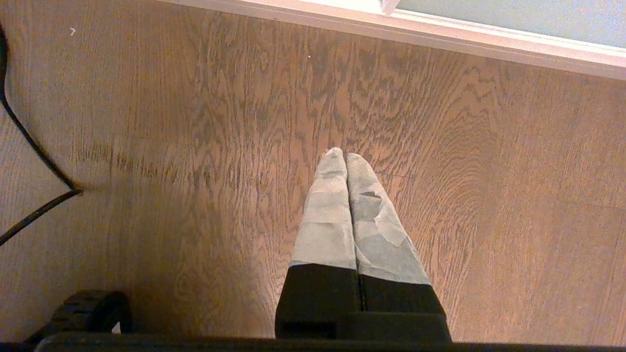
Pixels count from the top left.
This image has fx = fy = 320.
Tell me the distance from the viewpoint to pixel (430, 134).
Roughly 547 millimeters.
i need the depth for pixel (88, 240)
That's 552 millimeters.
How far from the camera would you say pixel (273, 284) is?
577 millimeters or so.
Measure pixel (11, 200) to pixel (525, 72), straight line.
roughly 921 millimeters
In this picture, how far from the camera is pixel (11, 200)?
536 millimeters from the camera.
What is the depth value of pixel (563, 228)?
587 millimeters or so.
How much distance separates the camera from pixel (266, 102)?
It's 528 millimeters away.
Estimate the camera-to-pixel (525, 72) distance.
The depth is 535 millimeters.
